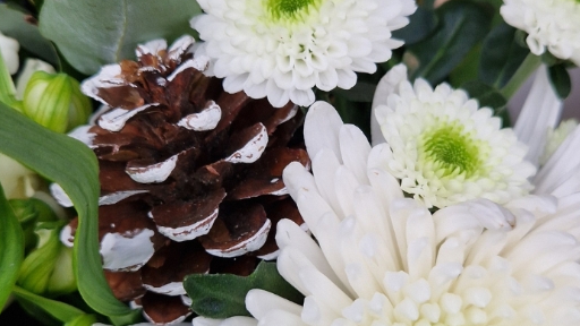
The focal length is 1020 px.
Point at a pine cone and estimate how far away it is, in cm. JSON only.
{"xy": [186, 176], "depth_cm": 21.0}
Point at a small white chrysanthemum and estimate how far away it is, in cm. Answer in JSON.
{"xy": [298, 11], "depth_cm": 21.1}
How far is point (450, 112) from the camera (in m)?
0.21
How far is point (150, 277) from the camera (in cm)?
20.7
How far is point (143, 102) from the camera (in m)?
0.20
